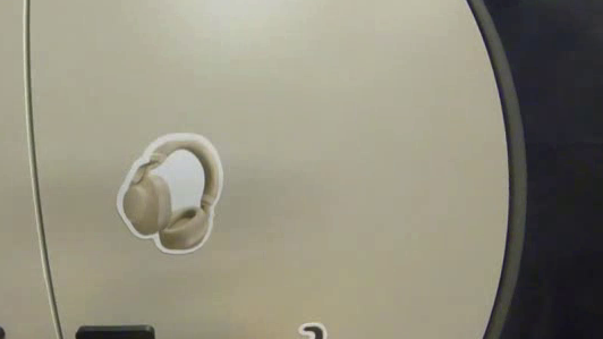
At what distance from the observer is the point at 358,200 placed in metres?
0.165

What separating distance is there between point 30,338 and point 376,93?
0.679 ft

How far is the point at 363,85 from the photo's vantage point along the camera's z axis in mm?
167

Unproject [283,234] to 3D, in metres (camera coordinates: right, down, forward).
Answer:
(-0.007, 0.031, 0.154)

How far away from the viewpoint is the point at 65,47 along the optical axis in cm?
12.7

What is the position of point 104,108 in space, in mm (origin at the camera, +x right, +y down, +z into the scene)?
(-79, -30, 132)

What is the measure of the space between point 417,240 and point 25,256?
183 mm

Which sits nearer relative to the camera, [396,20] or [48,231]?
[48,231]

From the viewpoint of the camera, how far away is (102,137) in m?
0.131

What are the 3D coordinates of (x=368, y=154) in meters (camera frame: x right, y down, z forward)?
(0.032, -0.008, 0.166)

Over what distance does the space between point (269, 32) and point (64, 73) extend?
0.091m

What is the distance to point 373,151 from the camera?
16.7 centimetres

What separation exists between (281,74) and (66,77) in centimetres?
9.2

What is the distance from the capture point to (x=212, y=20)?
0.479 feet

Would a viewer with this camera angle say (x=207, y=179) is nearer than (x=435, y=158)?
Yes

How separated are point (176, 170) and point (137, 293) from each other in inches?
2.31

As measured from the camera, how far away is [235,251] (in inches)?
5.72

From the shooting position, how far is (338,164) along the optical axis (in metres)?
0.162

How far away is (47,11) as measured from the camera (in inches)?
4.88

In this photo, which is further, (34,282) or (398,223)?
(398,223)
